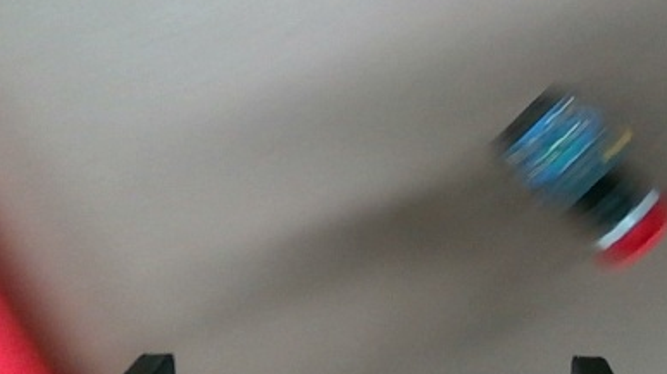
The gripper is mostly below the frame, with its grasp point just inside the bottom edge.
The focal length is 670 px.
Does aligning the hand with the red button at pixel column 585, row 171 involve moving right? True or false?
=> True.
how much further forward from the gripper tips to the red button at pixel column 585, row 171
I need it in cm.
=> About 12.3 centimetres.
